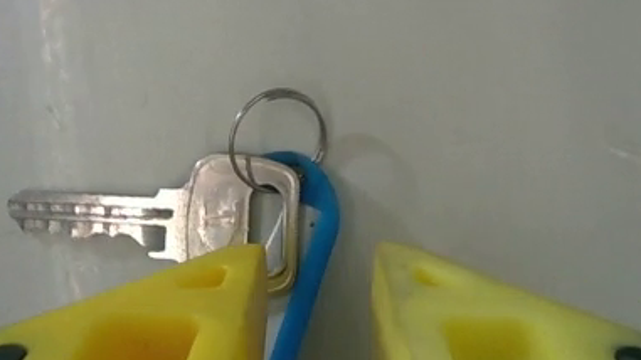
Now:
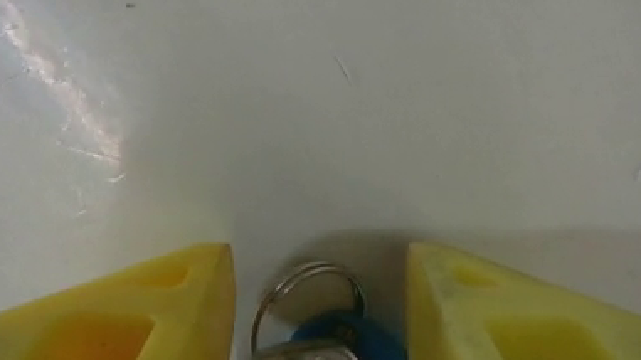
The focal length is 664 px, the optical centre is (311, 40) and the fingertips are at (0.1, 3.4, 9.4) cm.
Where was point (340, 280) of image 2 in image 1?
[306, 115]
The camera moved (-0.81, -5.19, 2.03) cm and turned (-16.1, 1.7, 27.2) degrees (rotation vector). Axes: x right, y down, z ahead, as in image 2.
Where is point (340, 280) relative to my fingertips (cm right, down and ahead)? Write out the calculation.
In image 1: (306, 115)
Lens distortion: small
Without the rotation = (306, 115) rotated by (16.1, -1.7, -27.2) degrees = (278, -67)
Shift in y = -67 − 280 = -347 px
Pixels from centre = -67 − 40 = -107 px
Depth = (focal length × move down − pixels from centre × move ahead) / shift = (664 × (-5.19) − (-107) × 2.03) / (-347) = (-3446.16 − (-217.21)) / (-347) = -3228.95 / (-347) = 9.3 cm
Right of the camera = (x − centre x) × depth / focal length = (340 − 311) × 9.3 / 664 = 0.4 cm
Down from the camera = (y − centre y) × depth / focal length = (280 − 40) × 9.3 / 664 = 3.4 cm
Offset = (right, down, depth) − fingertips = (0.4, 3.4, 9.3) − (0.1, 3.4, 9.4) = (0.3, 0.0, -0.1) cm
Between the fingers? yes
